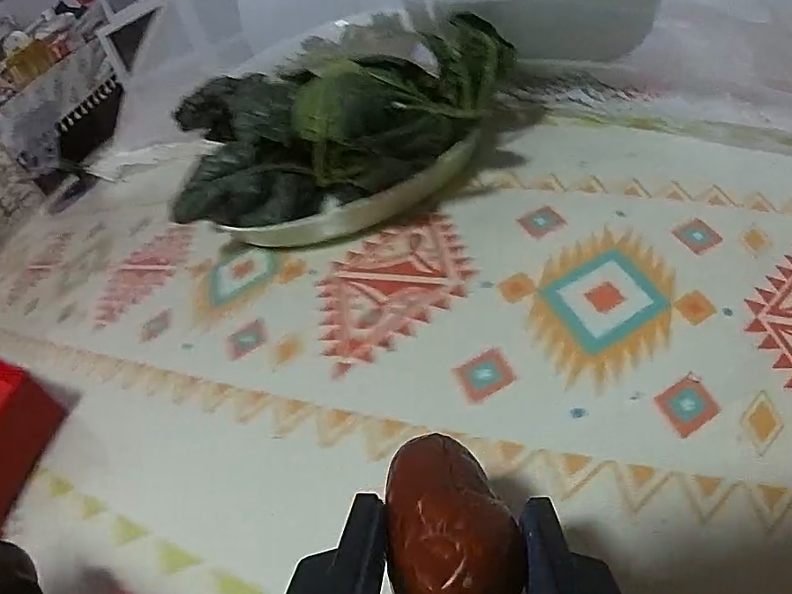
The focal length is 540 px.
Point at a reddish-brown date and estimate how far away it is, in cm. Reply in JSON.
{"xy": [450, 541], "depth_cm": 10.1}
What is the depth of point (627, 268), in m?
0.208
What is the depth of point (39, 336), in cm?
29.9
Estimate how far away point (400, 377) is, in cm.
19.9
